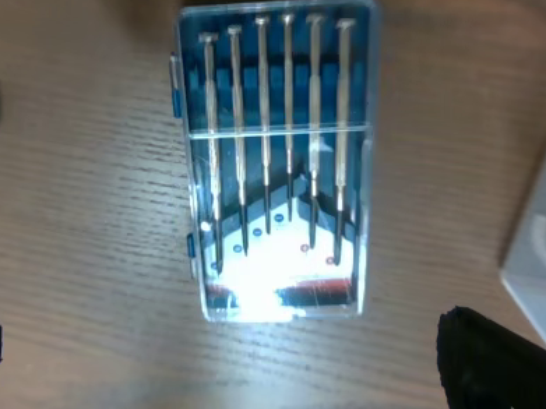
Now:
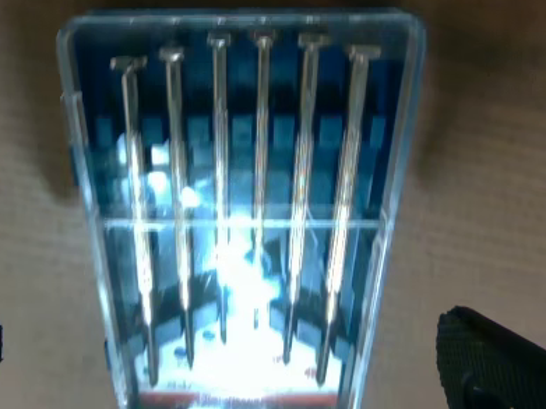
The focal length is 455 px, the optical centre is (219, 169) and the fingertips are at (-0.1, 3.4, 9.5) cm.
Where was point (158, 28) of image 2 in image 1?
[226, 14]
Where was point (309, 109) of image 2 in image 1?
[316, 61]
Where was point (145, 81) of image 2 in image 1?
[218, 48]
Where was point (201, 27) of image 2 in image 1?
[252, 11]
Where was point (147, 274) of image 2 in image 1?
[217, 178]
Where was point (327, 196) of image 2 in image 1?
[331, 116]
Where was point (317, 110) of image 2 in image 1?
[321, 61]
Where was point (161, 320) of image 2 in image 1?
[225, 216]
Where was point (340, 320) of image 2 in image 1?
[346, 209]
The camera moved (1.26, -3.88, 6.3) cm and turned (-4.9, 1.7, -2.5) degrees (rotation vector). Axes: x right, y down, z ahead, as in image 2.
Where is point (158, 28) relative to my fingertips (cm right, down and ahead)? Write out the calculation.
Same point in image 1: (226, 14)
Lens distortion: small
Without the rotation = (226, 14) rotated by (4.9, -1.7, 2.5) degrees = (220, -31)
Disparity in x = 220 − 158 = 62 px
Pixels from centre = 220 − 219 = 1 px
Depth = (focal length × move right − pixels from centre × move ahead) / disparity = (455 × 1.26 − 1 × 6.3) / 62 = (573.3 − 6.3) / 62 = 567 / 62 = 9.1 cm
Right of the camera = (x − centre x) × depth / focal length = (158 − 219) × 9.1 / 455 = -1.2 cm
Down from the camera = (y − centre y) × depth / focal length = (28 − 169) × 9.1 / 455 = -2.8 cm
Offset = (right, down, depth) − fingertips = (-1.2, -2.8, 9.1) − (-0.1, 3.4, 9.5) = (-1.1, -6.2, -0.4) cm
Would closing now pinch that exact spot? no
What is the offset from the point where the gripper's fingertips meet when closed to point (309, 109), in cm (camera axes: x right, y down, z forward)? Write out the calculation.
Same point in image 1: (316, 61)
Lens distortion: small
Without the rotation = (316, 61) rotated by (4.9, -1.7, 2.5) degrees = (310, 24)
Disparity in y = 24 − 109 = -85 px
Pixels from centre = 24 − 169 = -145 px
Depth = (focal length × move down − pixels from centre × move ahead) / disparity = (455 × (-3.88) − (-145) × 6.3) / (-85) = (-1765.4 − (-913.5)) / (-85) = -851.9 / (-85) = 10.0 cm
Right of the camera = (x − centre x) × depth / focal length = (309 − 219) × 10.0 / 455 = 2.0 cm
Down from the camera = (y − centre y) × depth / focal length = (109 − 169) × 10.0 / 455 = -1.3 cm
Offset = (right, down, depth) − fingertips = (2.0, -1.3, 10.0) − (-0.1, 3.4, 9.5) = (2.1, -4.7, 0.5) cm
Would closing now pinch that exact spot? no
